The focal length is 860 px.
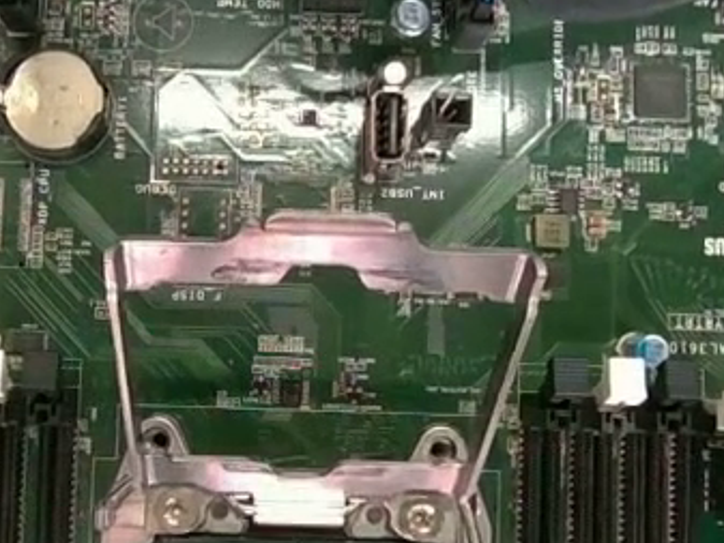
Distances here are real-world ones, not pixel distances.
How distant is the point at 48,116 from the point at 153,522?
81mm

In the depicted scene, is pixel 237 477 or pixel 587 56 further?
pixel 587 56

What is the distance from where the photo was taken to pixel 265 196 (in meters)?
0.171

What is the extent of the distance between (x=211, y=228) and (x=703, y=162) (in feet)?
0.331

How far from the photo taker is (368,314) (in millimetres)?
171

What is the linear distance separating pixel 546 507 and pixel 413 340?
0.135 ft

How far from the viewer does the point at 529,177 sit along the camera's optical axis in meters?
0.179

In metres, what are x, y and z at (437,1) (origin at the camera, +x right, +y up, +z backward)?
(0.015, 0.055, -0.181)

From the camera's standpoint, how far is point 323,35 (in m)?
0.178

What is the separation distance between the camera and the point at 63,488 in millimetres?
156

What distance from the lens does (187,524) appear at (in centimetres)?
15.5

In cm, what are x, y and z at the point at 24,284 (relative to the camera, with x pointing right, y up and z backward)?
(-6.7, -0.2, -16.3)

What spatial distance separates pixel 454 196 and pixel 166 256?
77 millimetres

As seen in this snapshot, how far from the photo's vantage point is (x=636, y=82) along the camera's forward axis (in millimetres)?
185

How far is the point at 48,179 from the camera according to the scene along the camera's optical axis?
16.6 cm

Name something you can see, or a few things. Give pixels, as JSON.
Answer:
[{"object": "metal load plate", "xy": [314, 262]}]

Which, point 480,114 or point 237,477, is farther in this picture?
point 480,114
